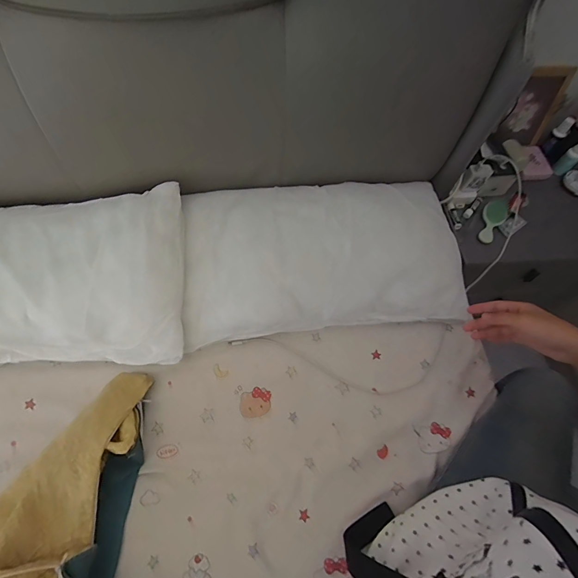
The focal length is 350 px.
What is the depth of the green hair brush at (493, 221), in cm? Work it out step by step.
Edges: (506, 199), (479, 241)
Physical size across the line of sight ≈ 11.8 cm
Size in pixels = sqrt((506 - 479)^2 + (241 - 199)^2) = 50 px
Distance = focal length * physical size / size in pixels = 350 * 11.8 / 50 = 82.6 cm
